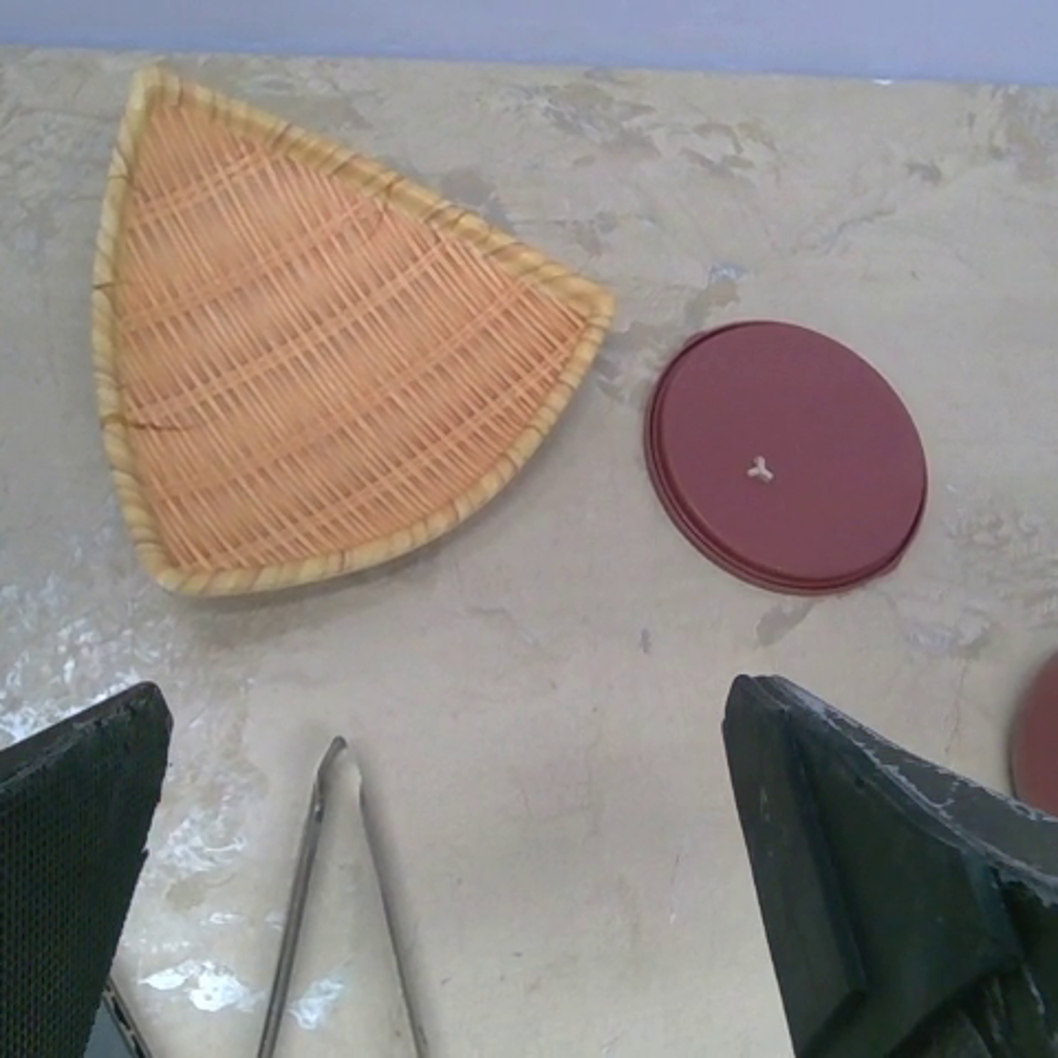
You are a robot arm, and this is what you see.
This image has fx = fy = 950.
Question: how far is the loose lid at 785,457 from the tray at 316,375 in real life
1: 22.3 cm
2: 10.3 cm
Answer: 1

Question: Exceeds 7.6 cm in width: the tray at 316,375?
1: Yes
2: No
Answer: 1

Question: Range to the loose lid at 785,457?
1: 45.4 cm
2: 32.1 cm
Answer: 1

